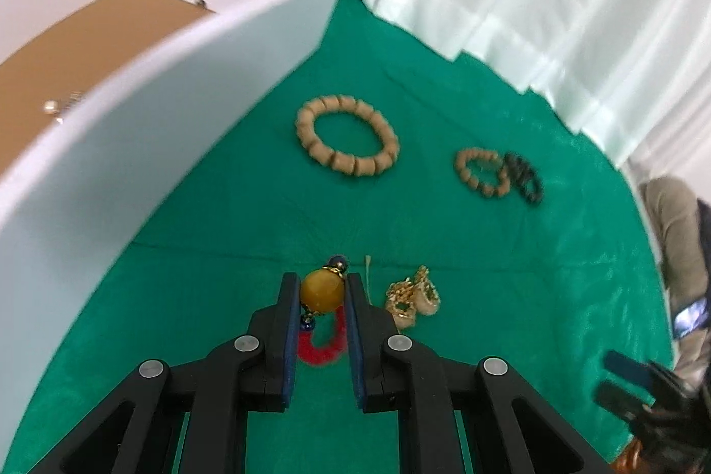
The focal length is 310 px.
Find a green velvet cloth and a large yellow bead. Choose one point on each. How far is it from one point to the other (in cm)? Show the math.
Green velvet cloth: at (552, 285), depth ~ 25.4 cm
Large yellow bead: at (323, 287), depth ~ 11.9 cm
Difference in the image plane ~ 24.7 cm
Depth difference = 25.4 - 11.9 = 13.5 cm
Distance = sqrt(difference in the image plane**2 + depth difference**2) = sqrt(24.7**2 + 13.5**2) = 28.1 cm
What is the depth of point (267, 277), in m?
0.185
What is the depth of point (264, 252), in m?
0.192
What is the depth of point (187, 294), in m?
0.164
